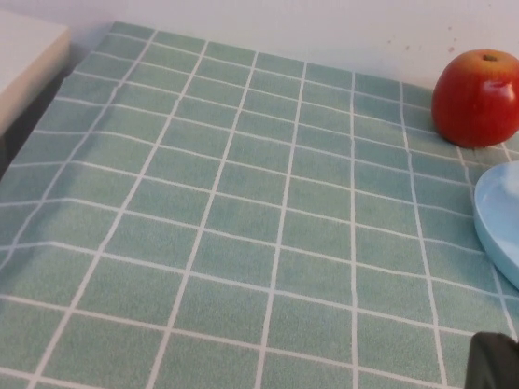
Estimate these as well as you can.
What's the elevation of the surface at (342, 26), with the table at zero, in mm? 41
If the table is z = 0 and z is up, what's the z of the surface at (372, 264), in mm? 0
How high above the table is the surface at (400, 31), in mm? 50
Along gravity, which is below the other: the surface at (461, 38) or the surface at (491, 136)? surface at (491, 136)
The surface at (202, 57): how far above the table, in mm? 0
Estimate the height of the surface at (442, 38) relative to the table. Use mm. 52
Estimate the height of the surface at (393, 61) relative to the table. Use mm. 19
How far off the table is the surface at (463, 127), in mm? 23
